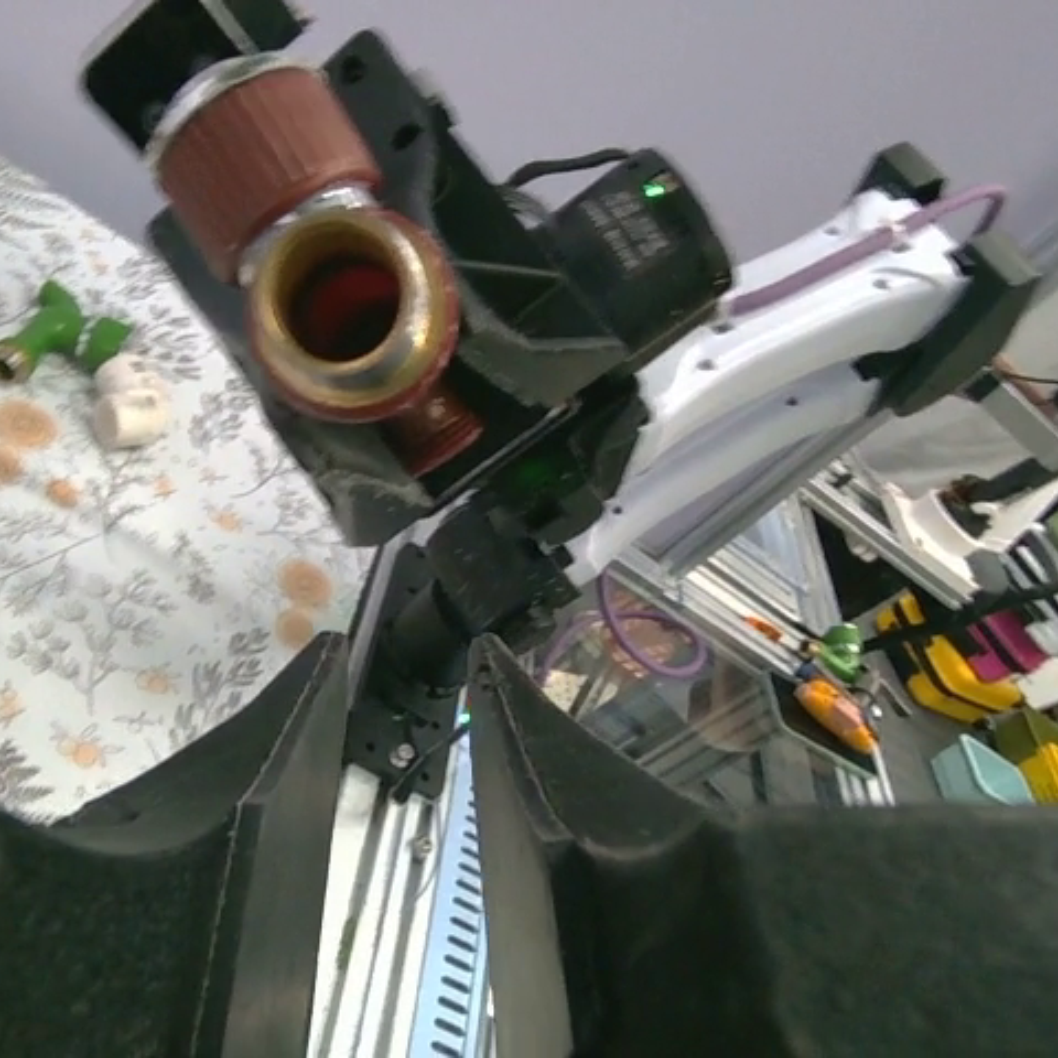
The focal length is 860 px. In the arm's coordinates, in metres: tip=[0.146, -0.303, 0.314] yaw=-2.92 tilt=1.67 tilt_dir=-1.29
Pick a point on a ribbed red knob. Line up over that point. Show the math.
Ribbed red knob: at (274, 142)
Where the gripper would land: left of the picture
Gap right in the picture ≈ -0.054 m (measured in the arm's xy plane; from this camera angle, the point appears right of the landing spot)
Gap up in the picture ≈ 0.058 m
Picture right, in the arm's axes = (cos(yaw), sin(yaw)) = (cos(-2.92), sin(-2.92)) = (-0.976, -0.220)
Picture up, in the arm's axes = (-sin(yaw), cos(yaw)) = (0.220, -0.976)
Move = gap right × picture right + gap up × picture up = -0.054 × (-0.976, -0.220) + 0.058 × (0.220, -0.976) = (0.065, -0.045) m
Target = tip + move = (0.146, -0.303) + (0.065, -0.045) = (0.211, -0.348) m
Distance to move = √(0.065² + (-0.045)²) = 0.079 m
Lined up to begin with (within 0.02 m)? 0.079 ≥ 0.02, so no
